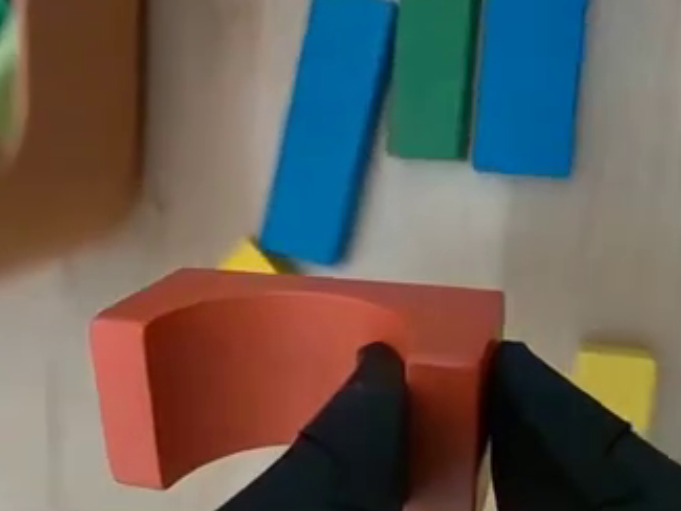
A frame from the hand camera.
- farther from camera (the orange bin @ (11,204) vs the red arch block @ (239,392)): the orange bin
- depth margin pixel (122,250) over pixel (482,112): 6 cm
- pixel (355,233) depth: 24 cm
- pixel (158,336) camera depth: 11 cm
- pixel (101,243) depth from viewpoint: 28 cm
